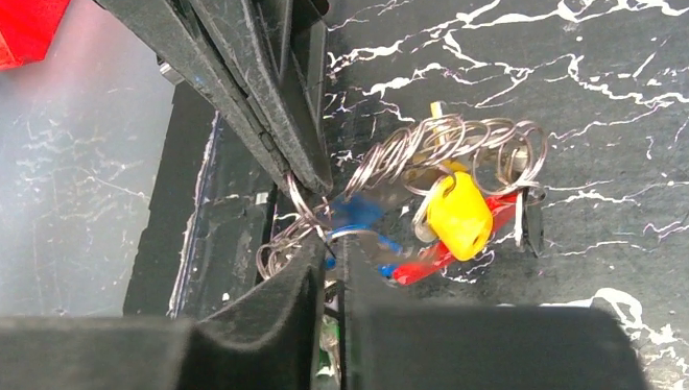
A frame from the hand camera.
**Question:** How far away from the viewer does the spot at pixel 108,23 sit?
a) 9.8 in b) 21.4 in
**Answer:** b) 21.4 in

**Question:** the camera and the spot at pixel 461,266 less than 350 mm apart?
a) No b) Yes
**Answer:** b) Yes

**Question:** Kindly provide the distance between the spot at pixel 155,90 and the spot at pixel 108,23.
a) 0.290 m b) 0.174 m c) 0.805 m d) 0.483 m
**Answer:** b) 0.174 m

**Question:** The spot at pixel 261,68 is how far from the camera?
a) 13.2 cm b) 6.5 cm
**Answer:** a) 13.2 cm

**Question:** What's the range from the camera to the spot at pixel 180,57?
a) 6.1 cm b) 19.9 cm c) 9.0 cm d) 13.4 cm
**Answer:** d) 13.4 cm

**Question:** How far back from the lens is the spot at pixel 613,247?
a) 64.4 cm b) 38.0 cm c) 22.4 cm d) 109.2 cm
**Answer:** c) 22.4 cm

